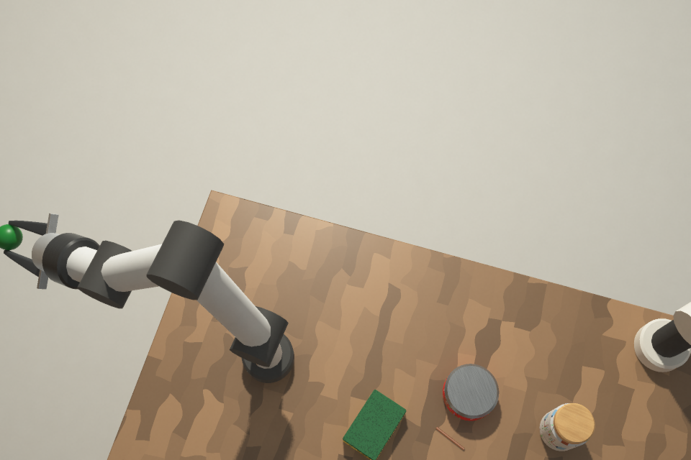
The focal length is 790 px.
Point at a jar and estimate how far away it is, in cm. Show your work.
Pixel: (567, 427)
Edges: (557, 407), (576, 446)
Apparent span = √((576 - 557)² + (446 - 407)²) = 43 px
Real span ≈ 6.0 cm
Distance from the camera = focal length · real span / apparent span = 790 · 6.0 / 43 = 110.2 cm
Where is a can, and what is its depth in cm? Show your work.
Pixel: (470, 392)
Edges: (450, 372), (490, 412)
Apparent span = √((490 - 450)² + (412 - 372)²) = 57 px
Real span ≈ 8.4 cm
Distance from the camera = focal length · real span / apparent span = 790 · 8.4 / 57 = 116.4 cm
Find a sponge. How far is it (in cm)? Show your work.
Pixel: (374, 425)
Edges: (358, 451), (391, 399)
Apparent span = √((391 - 358)² + (451 - 399)²) = 62 px
Real span ≈ 9.3 cm
Distance from the camera = focal length · real span / apparent span = 790 · 9.3 / 62 = 118.5 cm
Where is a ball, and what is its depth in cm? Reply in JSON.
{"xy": [10, 237], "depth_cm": 117.5}
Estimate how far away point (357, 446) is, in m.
1.200
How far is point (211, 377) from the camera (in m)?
1.265
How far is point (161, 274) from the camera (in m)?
0.842
